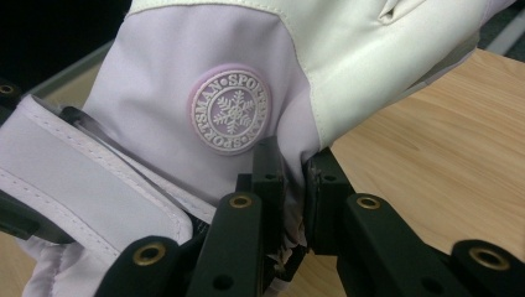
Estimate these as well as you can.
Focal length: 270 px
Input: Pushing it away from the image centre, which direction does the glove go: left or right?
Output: Left
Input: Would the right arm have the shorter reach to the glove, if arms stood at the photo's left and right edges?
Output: No
